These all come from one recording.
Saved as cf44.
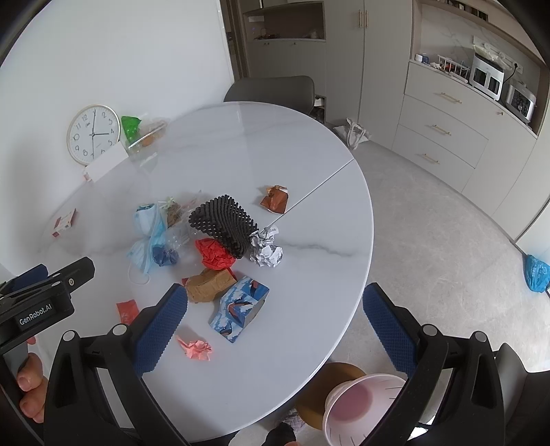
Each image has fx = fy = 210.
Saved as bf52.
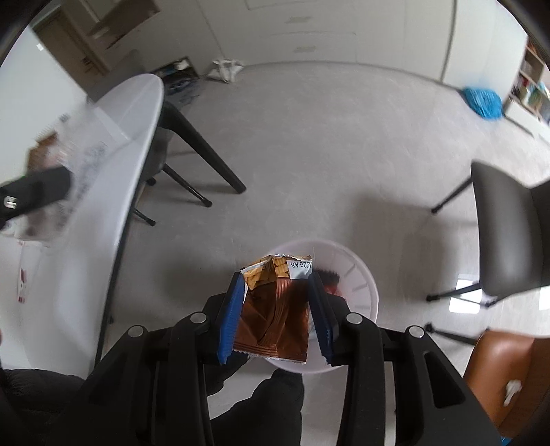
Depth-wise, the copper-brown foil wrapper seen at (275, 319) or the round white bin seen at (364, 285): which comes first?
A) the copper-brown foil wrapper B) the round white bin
A)
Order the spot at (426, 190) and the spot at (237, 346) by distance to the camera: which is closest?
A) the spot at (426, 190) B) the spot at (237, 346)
B)
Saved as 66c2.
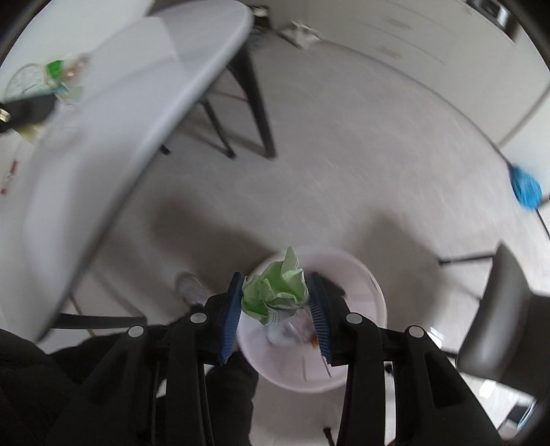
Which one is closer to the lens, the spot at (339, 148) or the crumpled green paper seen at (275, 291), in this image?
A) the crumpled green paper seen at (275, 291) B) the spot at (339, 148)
A)
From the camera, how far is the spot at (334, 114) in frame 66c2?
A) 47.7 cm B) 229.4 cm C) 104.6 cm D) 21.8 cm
C)
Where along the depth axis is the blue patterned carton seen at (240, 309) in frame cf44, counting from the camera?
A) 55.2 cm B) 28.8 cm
B)
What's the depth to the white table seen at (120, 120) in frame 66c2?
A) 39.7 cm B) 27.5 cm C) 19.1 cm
C)
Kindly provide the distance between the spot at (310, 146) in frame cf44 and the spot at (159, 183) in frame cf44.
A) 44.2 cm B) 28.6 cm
A)
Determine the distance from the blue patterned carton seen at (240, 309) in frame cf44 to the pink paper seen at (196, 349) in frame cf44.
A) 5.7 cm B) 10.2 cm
B)
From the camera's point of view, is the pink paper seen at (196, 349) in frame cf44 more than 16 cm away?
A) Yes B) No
A)
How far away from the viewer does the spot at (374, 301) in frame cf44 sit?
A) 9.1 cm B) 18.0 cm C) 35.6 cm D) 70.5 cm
A)
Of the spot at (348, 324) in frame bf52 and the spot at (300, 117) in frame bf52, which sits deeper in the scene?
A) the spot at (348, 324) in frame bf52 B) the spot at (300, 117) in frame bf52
B)
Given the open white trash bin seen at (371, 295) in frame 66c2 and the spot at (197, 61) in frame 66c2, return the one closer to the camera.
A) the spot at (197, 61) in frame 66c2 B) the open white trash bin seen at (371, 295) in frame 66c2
A)
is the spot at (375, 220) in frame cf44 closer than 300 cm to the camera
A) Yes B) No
A)
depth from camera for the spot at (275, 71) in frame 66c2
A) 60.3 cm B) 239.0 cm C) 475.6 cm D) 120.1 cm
D)
